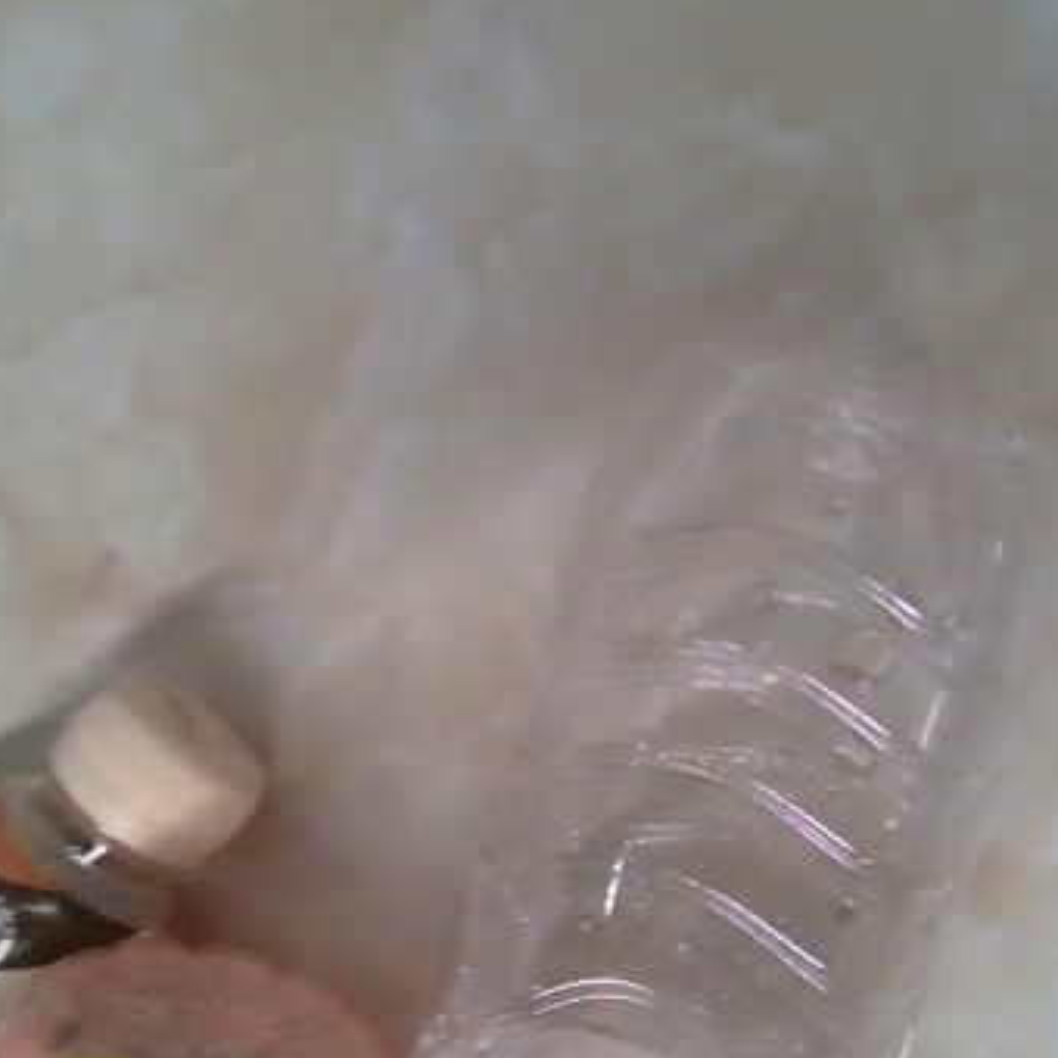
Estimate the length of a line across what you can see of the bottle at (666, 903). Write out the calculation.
Actual size ≈ 7.4 cm
Endpoints: (489, 848), (922, 983)
Apparent size = √((922 - 489)² + (983 - 848)²) = 454 px
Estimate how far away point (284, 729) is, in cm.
21.9
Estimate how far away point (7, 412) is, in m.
0.235
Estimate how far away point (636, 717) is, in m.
0.203
